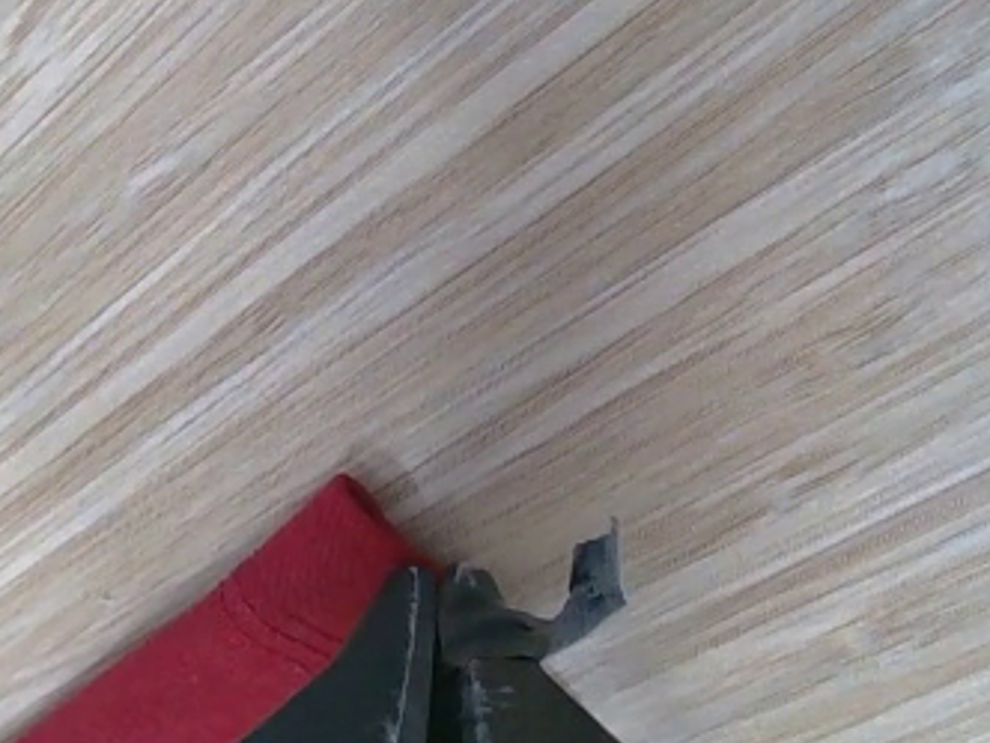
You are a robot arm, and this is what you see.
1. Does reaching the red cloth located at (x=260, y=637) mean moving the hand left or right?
Left.
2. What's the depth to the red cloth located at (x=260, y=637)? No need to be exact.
About 16 cm.
